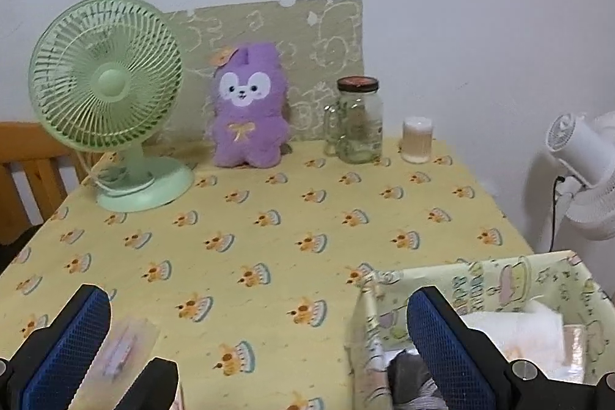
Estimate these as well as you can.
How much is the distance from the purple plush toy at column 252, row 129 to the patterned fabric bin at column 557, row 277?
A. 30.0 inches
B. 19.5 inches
B
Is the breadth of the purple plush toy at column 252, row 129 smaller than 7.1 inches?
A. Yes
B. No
A
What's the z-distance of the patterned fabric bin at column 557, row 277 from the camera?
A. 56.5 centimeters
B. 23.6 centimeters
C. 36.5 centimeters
B
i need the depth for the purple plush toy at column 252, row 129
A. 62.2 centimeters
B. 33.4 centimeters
A
